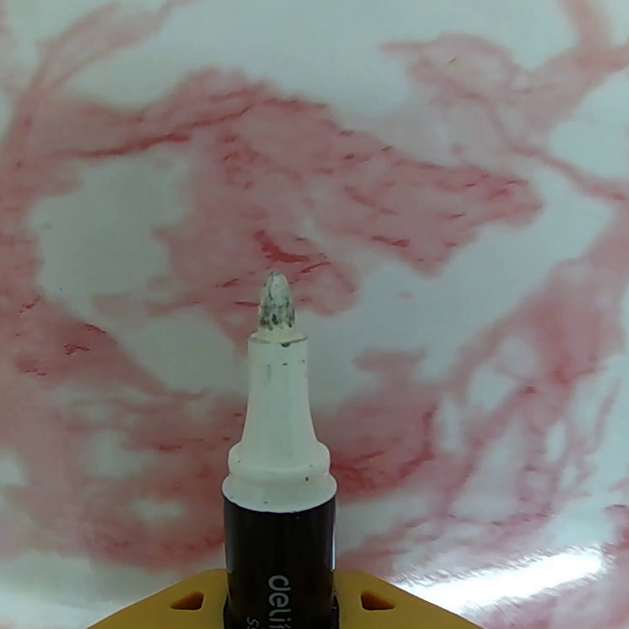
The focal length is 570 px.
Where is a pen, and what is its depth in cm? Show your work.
Location: (280, 486)
Edge pixels: (224, 508), (335, 507)
Size in the image = sqrt((335 - 224)^2 + (508 - 507)^2) = 111 px
True size: about 1.3 cm
Distance = focal length * true size / size in the image = 570 * 1.3 / 111 = 6.7 cm
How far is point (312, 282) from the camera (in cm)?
9.5
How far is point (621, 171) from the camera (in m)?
0.10
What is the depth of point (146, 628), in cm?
7.0
